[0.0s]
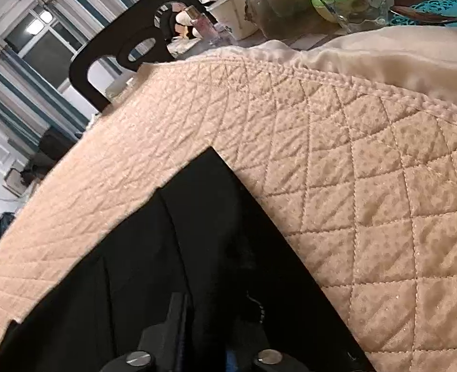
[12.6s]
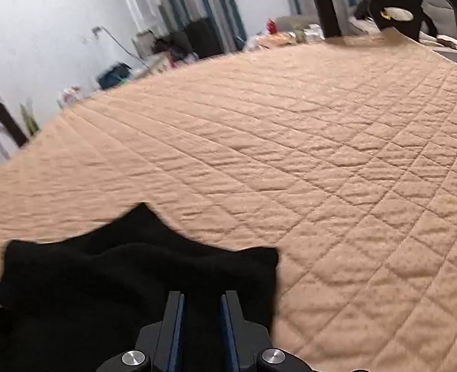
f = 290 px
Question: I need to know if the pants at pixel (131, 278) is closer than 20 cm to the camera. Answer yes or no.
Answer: Yes

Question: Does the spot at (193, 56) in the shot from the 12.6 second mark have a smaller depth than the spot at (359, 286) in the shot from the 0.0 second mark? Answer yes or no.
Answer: No

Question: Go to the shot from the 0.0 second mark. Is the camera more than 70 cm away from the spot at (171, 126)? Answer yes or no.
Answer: No

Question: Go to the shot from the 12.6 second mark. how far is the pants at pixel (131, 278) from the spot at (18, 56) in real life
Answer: 208.0 cm

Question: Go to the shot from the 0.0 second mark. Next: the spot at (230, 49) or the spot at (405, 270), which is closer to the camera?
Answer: The spot at (405, 270)

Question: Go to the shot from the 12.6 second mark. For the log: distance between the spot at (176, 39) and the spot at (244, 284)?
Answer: 377.3 cm

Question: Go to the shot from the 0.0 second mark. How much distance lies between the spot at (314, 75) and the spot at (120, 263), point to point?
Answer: 21.0 cm

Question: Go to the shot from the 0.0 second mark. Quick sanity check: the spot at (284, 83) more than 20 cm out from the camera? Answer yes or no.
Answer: Yes

